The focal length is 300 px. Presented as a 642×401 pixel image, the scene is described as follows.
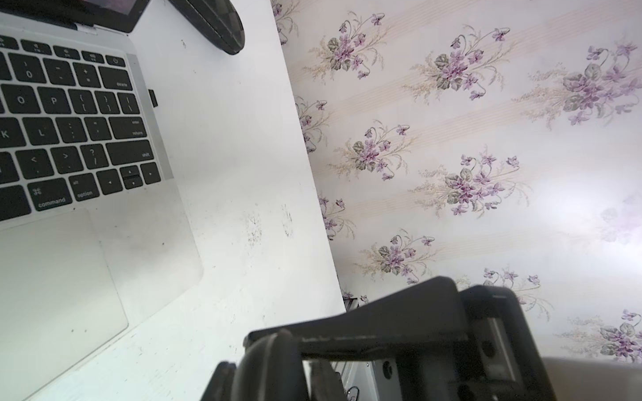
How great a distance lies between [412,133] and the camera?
66.6 centimetres

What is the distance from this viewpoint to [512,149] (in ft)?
2.076

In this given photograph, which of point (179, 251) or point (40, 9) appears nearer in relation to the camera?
point (40, 9)

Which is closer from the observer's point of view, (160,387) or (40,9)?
(40,9)

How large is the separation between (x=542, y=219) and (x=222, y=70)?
2.103 feet

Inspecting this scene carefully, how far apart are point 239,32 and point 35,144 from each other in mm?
279

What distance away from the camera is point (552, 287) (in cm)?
66.5

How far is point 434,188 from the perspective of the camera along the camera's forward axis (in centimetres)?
67.8

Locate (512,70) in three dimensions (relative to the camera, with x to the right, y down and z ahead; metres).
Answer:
(0.342, -0.223, 0.608)

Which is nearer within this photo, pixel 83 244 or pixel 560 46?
pixel 83 244

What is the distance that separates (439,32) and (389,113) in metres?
0.161

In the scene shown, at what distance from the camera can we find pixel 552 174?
0.626 m

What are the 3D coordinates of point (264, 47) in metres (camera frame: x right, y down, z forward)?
(-0.101, -0.247, 0.510)

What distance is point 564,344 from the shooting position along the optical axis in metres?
0.682

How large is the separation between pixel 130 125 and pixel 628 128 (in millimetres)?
764

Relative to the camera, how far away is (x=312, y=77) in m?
0.687

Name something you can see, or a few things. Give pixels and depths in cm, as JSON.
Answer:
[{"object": "laptop", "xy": [156, 219], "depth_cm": 23.7}, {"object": "wireless mouse receiver", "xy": [152, 98], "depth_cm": 25.7}]

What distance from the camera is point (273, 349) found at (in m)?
0.080
